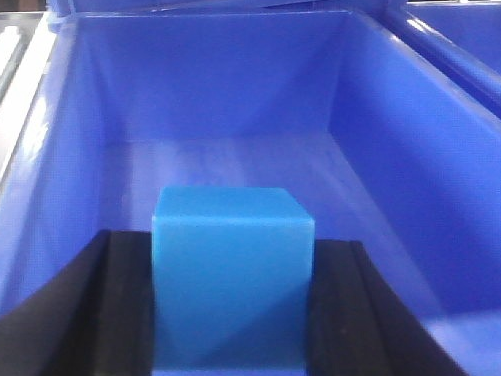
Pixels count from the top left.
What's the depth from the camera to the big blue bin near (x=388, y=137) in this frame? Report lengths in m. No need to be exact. 0.52 m
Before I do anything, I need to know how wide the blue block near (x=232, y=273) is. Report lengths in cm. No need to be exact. 3 cm
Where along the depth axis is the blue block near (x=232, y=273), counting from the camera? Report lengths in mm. 102 mm
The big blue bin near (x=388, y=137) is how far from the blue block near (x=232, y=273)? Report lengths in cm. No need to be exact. 46 cm
